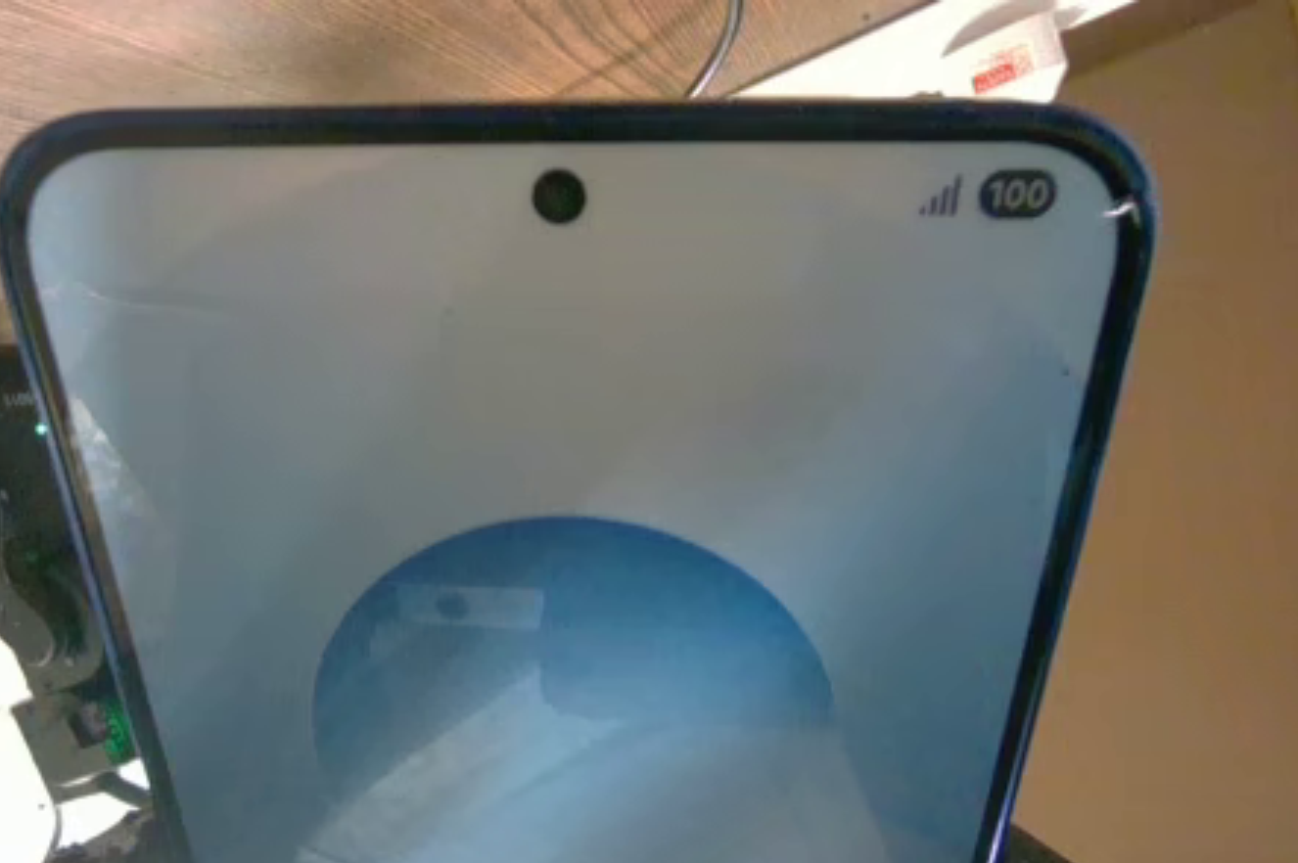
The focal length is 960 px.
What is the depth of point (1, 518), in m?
0.459
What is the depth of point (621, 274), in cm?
6.3
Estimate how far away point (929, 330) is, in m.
0.064
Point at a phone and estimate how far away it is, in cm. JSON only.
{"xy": [582, 406], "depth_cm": 6.7}
